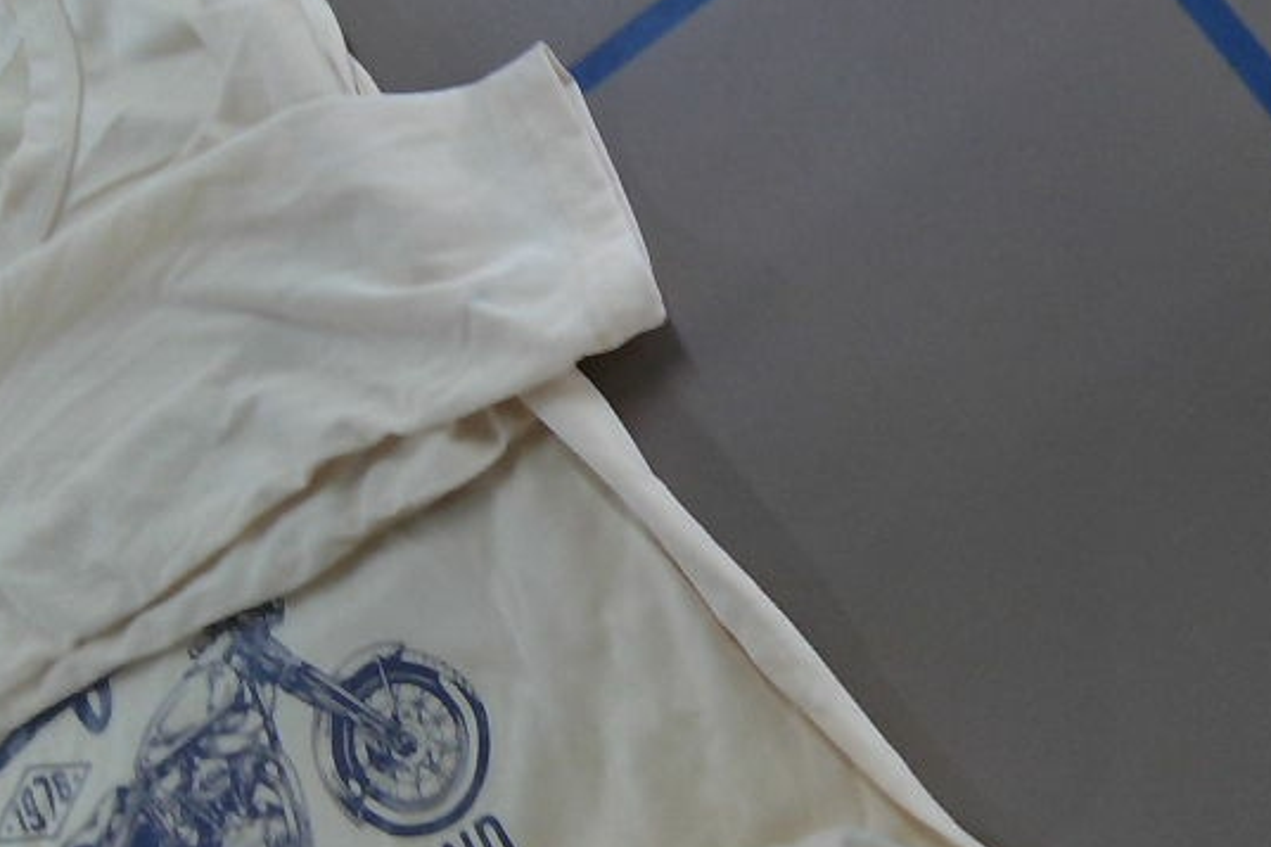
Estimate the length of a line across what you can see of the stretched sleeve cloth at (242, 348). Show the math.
Real span ~ 13.1 cm
Opposite edges: (154, 176), (345, 547)
Apparent span = sqrt((345 - 154)**2 + (547 - 176)**2) = 417 px
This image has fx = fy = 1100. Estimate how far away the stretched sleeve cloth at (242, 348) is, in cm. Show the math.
Distance from the camera = focal length * real span / apparent span = 1100 * 13.1 / 417 = 34.6 cm
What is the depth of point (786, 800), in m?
0.293
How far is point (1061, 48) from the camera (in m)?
0.308
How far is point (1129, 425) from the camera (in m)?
0.295
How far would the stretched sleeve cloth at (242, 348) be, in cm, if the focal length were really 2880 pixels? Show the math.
Distance from the camera = focal length * real span / apparent span = 2880 * 13.1 / 417 = 90.5 cm
